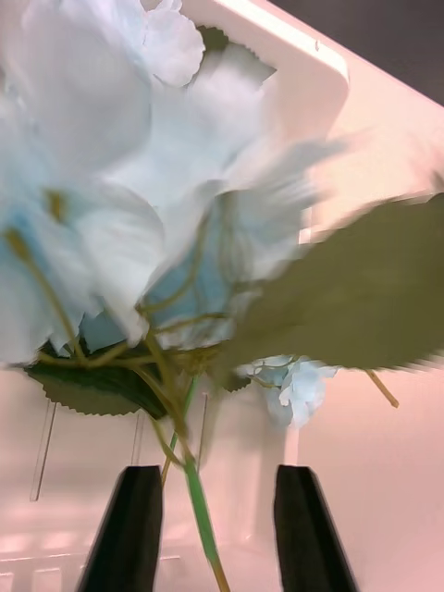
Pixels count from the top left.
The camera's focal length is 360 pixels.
1. Find the depth of pixel (359, 162). Answer in cm.
41.6
2. So how far away from us is pixel (203, 440) in this picture, in cm?
27.8
3. How far is pixel (19, 499) from where the picture was taken, in cm?
22.2
4. From the camera, how far is pixel (186, 7), in cm?
20.8
